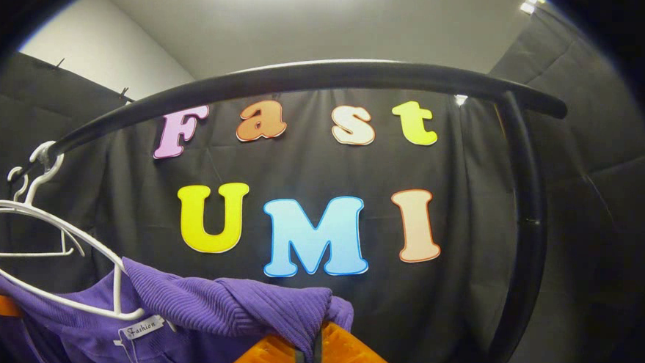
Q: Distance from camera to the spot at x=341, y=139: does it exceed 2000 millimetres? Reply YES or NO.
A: NO
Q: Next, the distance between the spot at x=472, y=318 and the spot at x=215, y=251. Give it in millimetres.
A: 1031 millimetres or so.
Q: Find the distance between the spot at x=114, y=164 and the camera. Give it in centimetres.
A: Around 86.8 centimetres.
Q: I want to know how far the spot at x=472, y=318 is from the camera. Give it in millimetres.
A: Somewhere near 569 millimetres.
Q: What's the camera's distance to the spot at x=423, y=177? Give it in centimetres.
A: Roughly 92.3 centimetres from the viewpoint.
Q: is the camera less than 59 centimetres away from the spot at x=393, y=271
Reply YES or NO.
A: NO
